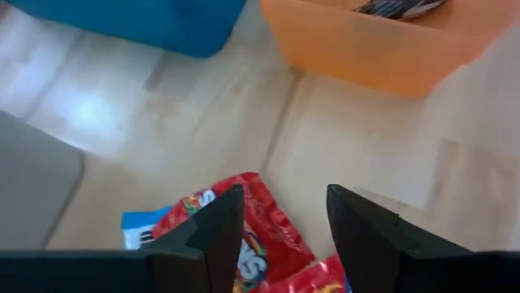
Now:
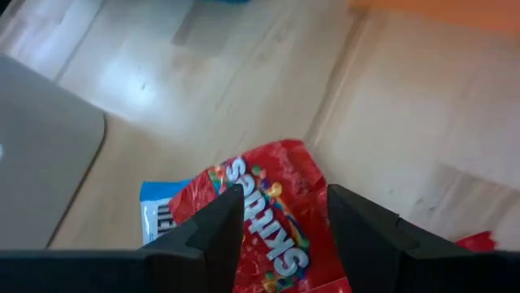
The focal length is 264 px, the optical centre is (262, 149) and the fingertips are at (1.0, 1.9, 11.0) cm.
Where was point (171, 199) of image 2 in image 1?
[152, 226]
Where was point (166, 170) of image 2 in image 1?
[141, 202]
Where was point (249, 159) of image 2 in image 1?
[217, 189]
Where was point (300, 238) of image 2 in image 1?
[259, 248]
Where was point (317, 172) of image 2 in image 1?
[270, 197]
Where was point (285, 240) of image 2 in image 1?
[248, 251]
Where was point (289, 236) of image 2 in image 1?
[251, 247]
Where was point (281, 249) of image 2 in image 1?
[245, 258]
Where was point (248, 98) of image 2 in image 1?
[212, 138]
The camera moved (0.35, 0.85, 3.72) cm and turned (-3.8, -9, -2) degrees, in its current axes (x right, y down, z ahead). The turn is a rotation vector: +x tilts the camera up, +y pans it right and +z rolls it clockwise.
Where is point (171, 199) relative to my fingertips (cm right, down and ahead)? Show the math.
Same point in image 1: (152, 226)
Lens distortion: small
Without the rotation = (152, 226) rotated by (3.8, 9, 2) degrees = (197, 201)
Disparity in x = 197 − 171 = 26 px
Pixels from centre = 197 − 262 = -65 px
Depth = (focal length × move right − pixels from centre × move ahead) ÷ disparity = (264 × 0.35 − (-65) × 3.72) ÷ 26 = (92.4 − (-241.8)) ÷ 26 = 334.2 ÷ 26 = 12.9 cm
Right of the camera = (x − centre x) × depth ÷ focal length = (171 − 262) × 12.9 ÷ 264 = -4.4 cm
Down from the camera = (y − centre y) × depth ÷ focal length = (199 − 149) × 12.9 ÷ 264 = 2.4 cm
From the fingertips = (right, down, depth) − fingertips = (-4.4, 2.4, 12.9) − (1.0, 1.9, 11.0) = (-5.4, 0.5, 1.9) cm
Would closing now pinch that exact spot? no
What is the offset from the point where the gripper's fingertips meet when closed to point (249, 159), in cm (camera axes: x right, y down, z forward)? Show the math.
Same point in image 1: (217, 189)
Lens distortion: small
Without the rotation = (217, 189) rotated by (3.8, 9, 2) degrees = (258, 170)
Disparity in y = 170 − 159 = 11 px
Pixels from centre = 170 − 149 = 21 px
Depth = (focal length × move down − pixels from centre × move ahead) ÷ disparity = (264 × 0.85 − 21 × 3.72) ÷ 11 = (224.4 − 78.12) ÷ 11 = 146.28 ÷ 11 = 13.3 cm
Right of the camera = (x − centre x) × depth ÷ focal length = (249 − 262) × 13.3 ÷ 264 = -0.7 cm
Down from the camera = (y − centre y) × depth ÷ focal length = (159 − 149) × 13.3 ÷ 264 = 0.5 cm
From the fingertips = (right, down, depth) − fingertips = (-0.7, 0.5, 13.3) − (1.0, 1.9, 11.0) = (-1.7, -1.4, 2.3) cm
Would closing now pinch that exact spot? no
